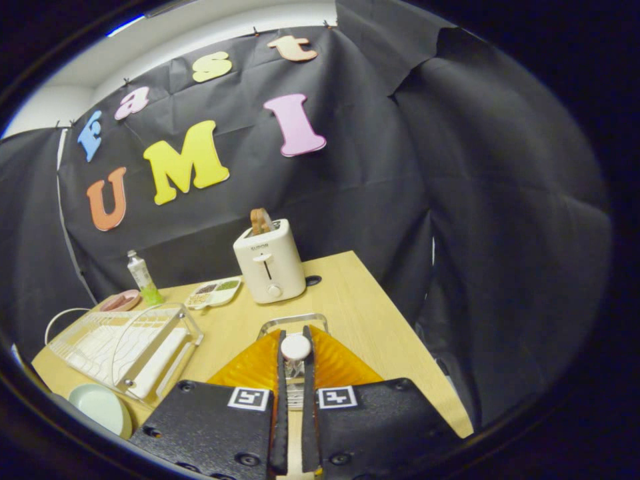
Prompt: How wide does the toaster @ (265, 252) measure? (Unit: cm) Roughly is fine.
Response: 12cm, roughly.

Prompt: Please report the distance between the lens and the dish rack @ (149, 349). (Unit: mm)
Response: Roughly 219mm.

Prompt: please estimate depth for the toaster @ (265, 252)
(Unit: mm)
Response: I'd say 406mm.

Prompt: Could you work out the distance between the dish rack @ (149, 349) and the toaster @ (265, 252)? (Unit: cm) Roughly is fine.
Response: Roughly 29cm.

